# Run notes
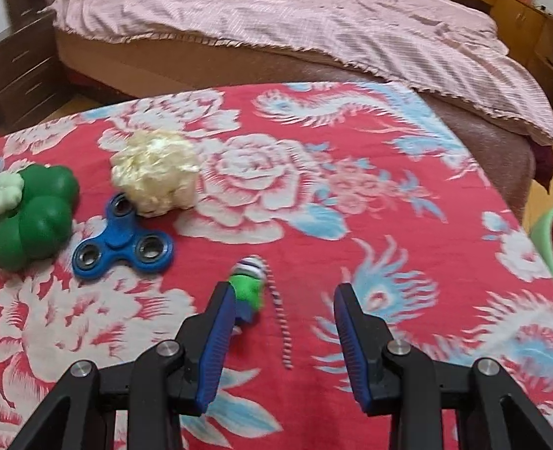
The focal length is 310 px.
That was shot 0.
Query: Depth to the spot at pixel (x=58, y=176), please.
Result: 18.7 centimetres
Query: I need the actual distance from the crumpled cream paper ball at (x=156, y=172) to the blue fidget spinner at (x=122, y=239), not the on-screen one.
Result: 4.9 centimetres
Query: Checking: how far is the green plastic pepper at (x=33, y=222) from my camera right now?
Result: 15.8 centimetres
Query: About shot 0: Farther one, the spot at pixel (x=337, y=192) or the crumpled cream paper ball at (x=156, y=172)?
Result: the spot at pixel (x=337, y=192)
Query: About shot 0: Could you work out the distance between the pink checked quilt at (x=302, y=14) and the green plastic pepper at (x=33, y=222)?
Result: 75.1 centimetres
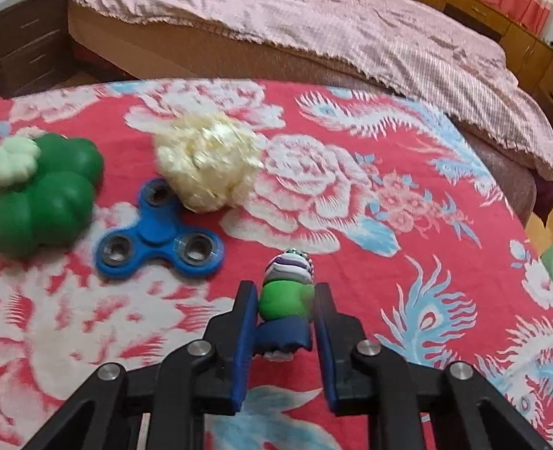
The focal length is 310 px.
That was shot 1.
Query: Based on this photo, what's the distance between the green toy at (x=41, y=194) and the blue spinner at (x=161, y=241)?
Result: 7.8 centimetres
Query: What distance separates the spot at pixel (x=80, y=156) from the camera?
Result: 16.0 centimetres
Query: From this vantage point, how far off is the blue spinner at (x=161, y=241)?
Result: 15.3 centimetres
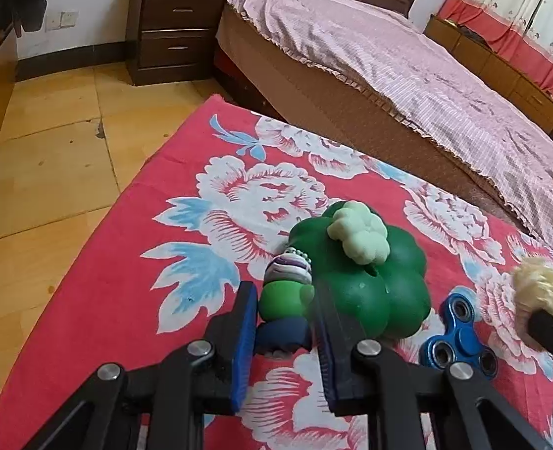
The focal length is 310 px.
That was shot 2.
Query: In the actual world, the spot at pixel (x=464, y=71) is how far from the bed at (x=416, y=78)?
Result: 122.5 centimetres
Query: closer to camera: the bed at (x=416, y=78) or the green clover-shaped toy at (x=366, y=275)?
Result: the green clover-shaped toy
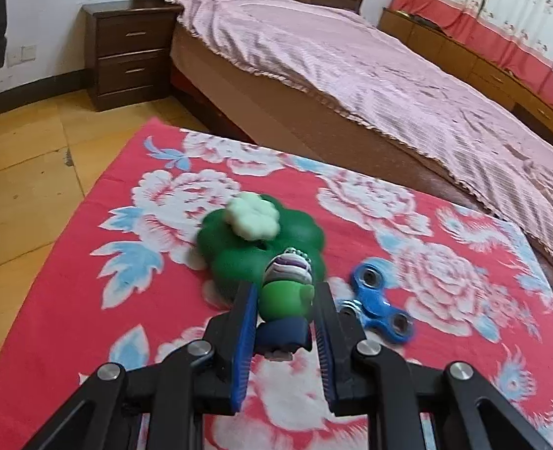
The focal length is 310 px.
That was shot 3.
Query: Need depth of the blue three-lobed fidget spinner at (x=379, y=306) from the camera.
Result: 20.9 centimetres
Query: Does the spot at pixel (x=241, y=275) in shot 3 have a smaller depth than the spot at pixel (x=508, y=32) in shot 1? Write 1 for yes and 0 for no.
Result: 1
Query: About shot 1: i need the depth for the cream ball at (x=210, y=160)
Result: 14.8 centimetres
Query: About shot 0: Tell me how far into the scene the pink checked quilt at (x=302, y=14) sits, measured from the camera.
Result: 63.6 centimetres
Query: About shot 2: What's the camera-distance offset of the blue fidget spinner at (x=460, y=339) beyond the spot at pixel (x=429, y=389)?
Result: 9.7 centimetres
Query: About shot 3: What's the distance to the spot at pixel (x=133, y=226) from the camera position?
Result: 21.8 centimetres
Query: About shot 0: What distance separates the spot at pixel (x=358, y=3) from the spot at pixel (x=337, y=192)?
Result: 100.8 centimetres
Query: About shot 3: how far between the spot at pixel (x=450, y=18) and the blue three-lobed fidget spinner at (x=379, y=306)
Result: 336.4 centimetres
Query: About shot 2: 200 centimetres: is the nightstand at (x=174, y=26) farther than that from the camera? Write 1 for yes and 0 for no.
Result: 0
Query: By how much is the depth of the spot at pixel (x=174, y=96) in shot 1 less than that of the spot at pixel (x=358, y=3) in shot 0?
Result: 59.7 centimetres
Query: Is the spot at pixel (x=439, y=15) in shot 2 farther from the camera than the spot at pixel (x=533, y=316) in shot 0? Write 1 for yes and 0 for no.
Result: 1
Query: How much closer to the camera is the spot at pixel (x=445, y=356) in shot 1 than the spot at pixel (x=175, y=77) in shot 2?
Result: 118.1 centimetres
